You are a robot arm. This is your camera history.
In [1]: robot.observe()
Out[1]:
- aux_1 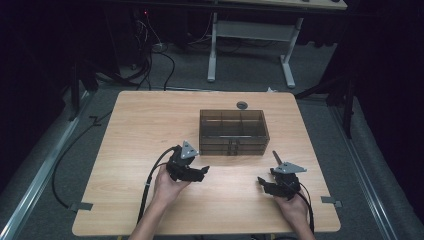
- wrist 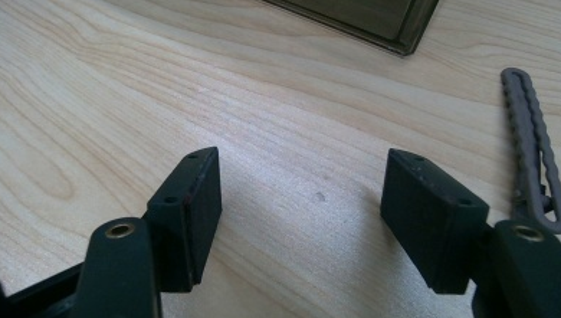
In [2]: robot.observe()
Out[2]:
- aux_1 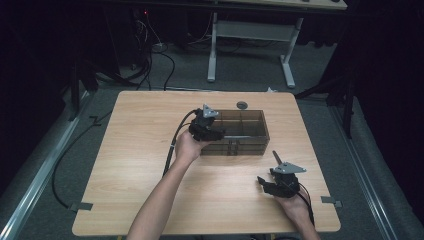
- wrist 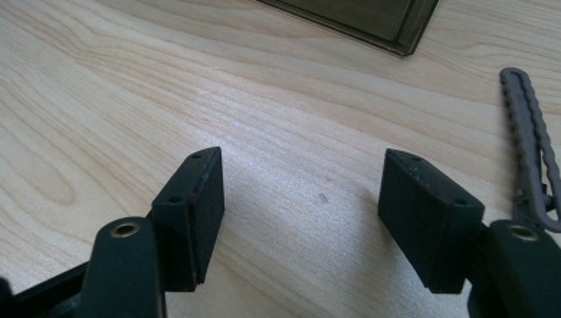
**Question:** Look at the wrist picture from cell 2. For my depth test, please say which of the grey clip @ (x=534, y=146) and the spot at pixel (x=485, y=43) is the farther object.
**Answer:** The spot at pixel (x=485, y=43).

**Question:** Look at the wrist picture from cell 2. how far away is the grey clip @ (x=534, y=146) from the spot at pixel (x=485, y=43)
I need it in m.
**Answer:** 0.064 m.

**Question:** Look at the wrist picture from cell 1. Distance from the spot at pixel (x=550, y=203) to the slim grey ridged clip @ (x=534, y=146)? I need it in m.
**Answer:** 0.024 m.

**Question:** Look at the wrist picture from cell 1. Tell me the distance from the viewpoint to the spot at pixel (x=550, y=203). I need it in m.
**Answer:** 0.098 m.

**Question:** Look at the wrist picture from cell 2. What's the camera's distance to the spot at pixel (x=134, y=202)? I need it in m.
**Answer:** 0.108 m.

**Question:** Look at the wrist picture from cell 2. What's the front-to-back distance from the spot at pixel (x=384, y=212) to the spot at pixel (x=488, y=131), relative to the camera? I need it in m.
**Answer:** 0.025 m.

